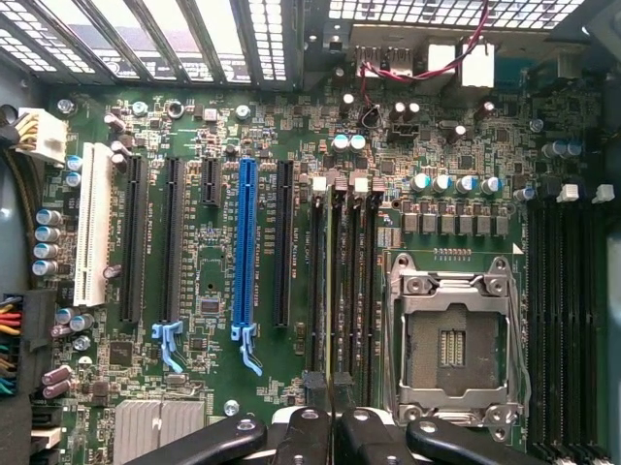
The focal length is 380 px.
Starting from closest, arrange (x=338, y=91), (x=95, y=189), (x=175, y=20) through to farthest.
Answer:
(x=175, y=20), (x=95, y=189), (x=338, y=91)

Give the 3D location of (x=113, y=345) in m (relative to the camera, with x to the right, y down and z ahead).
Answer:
(-0.108, 0.060, 0.208)

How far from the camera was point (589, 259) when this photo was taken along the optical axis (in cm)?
21.8

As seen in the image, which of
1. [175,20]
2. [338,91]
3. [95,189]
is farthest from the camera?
[338,91]

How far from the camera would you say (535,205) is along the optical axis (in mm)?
218

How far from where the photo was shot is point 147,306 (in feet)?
0.692

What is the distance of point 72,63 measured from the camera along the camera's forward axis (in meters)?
0.195

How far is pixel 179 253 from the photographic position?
211 mm

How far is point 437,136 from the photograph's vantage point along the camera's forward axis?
0.222 metres

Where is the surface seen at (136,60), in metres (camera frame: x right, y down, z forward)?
(-0.089, -0.091, 0.194)

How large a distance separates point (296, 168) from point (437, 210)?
3.31 inches

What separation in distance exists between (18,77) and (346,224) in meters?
0.194

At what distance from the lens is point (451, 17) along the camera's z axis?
0.181 metres

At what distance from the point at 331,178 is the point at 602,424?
205 mm

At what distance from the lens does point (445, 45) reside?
19.5cm

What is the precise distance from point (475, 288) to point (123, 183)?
207mm

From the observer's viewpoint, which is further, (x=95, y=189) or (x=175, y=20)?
(x=95, y=189)

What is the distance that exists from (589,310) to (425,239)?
0.333 feet

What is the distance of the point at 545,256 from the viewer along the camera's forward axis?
8.62 inches

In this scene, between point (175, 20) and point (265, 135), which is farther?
point (265, 135)

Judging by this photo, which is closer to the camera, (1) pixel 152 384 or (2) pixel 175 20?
(2) pixel 175 20

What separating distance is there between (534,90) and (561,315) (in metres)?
0.132

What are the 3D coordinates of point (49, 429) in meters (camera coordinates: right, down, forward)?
(-0.140, 0.104, 0.203)
